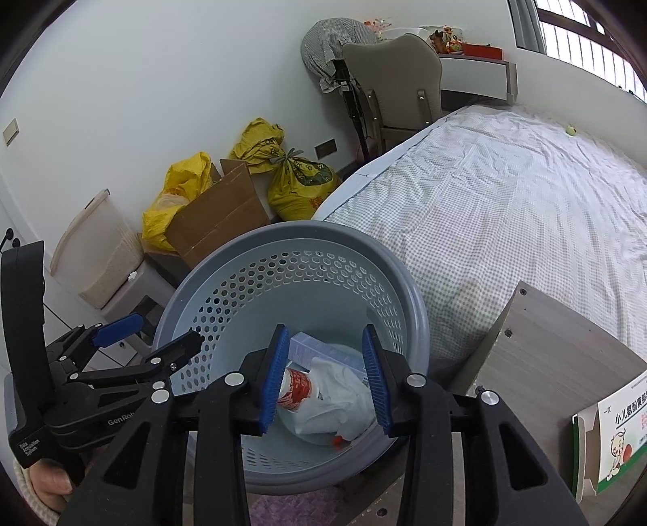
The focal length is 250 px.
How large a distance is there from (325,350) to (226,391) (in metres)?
0.32

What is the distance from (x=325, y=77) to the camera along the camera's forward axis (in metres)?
1.01

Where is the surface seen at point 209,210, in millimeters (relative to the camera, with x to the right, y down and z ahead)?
(-409, -235, 796)

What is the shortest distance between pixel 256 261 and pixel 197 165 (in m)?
0.64

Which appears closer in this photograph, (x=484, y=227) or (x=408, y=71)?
(x=484, y=227)

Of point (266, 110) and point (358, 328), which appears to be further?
point (266, 110)

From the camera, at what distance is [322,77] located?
1.02 m

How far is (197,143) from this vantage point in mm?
895

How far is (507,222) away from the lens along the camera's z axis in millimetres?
348

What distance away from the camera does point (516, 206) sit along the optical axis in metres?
0.36

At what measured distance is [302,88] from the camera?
3.584ft

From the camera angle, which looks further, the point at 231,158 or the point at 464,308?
the point at 231,158

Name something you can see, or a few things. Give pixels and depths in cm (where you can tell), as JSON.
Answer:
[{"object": "green-and-white carton", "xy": [619, 437]}, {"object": "cup", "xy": [297, 391], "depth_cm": 33.0}]

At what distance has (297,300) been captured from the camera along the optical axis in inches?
13.88

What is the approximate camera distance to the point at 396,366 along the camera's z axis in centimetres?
8.8

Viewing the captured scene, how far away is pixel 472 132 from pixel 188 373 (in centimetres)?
95.3

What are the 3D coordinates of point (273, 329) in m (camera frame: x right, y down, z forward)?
(-0.080, 0.083, 0.373)

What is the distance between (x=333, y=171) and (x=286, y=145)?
321mm
